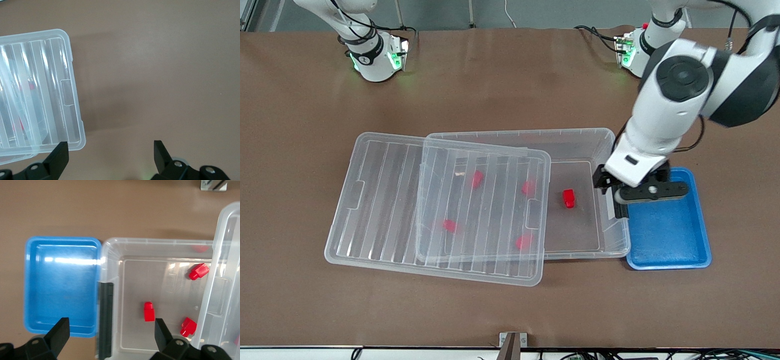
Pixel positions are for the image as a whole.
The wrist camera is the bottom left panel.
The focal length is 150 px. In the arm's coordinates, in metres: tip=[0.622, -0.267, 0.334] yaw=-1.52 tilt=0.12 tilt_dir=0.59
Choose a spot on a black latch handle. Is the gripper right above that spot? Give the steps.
Black latch handle: pixel (106, 318)
Where the gripper would land: (124, 290)
Error right in the image ≈ -0.035 m
Error up in the image ≈ -0.042 m
Image right, in the arm's axes = (cos(yaw), sin(yaw)) = (cos(-1.52), sin(-1.52)) = (0.051, -0.999)
Image up, in the arm's axes = (-sin(yaw), cos(yaw)) = (0.999, 0.051)
Move = error right × image right + error up × image up = -0.035 × (0.051, -0.999) + (-0.042) × (0.999, 0.051) = (-0.044, 0.033) m
Goal = tip + move = (0.622, -0.267) + (-0.044, 0.033) = (0.578, -0.234) m
Distance to move = √((-0.044)² + 0.033²) = 0.055 m
Lined up (within 0.02 m)? 0.055 ≥ 0.02, so no
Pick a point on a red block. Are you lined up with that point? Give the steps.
Red block: pixel (148, 311)
Where the gripper would land: (124, 290)
Error right in the image ≈ 0.078 m
Error up in the image ≈ -0.062 m
Image right, in the arm's axes = (cos(yaw), sin(yaw)) = (cos(-1.52), sin(-1.52)) = (0.051, -0.999)
Image up, in the arm's axes = (-sin(yaw), cos(yaw)) = (0.999, 0.051)
Move = error right × image right + error up × image up = 0.078 × (0.051, -0.999) + (-0.062) × (0.999, 0.051) = (-0.058, -0.081) m
Goal = tip + move = (0.622, -0.267) + (-0.058, -0.081) = (0.564, -0.348) m
Distance to move = √((-0.058)² + (-0.081)²) = 0.100 m
Lined up (within 0.02 m)? 0.100 ≥ 0.02, so no
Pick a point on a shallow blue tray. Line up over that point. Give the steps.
Shallow blue tray: pixel (62, 285)
Where the gripper would land: (124, 290)
Error right in the image ≈ -0.220 m
Error up in the image ≈ 0.021 m
Image right, in the arm's axes = (cos(yaw), sin(yaw)) = (cos(-1.52), sin(-1.52)) = (0.051, -0.999)
Image up, in the arm's axes = (-sin(yaw), cos(yaw)) = (0.999, 0.051)
Move = error right × image right + error up × image up = -0.220 × (0.051, -0.999) + 0.021 × (0.999, 0.051) = (0.010, 0.221) m
Goal = tip + move = (0.622, -0.267) + (0.010, 0.221) = (0.632, -0.046) m
Distance to move = √(0.010² + 0.221²) = 0.221 m
Lined up to begin with (within 0.02 m)? 0.221 ≥ 0.02, so no
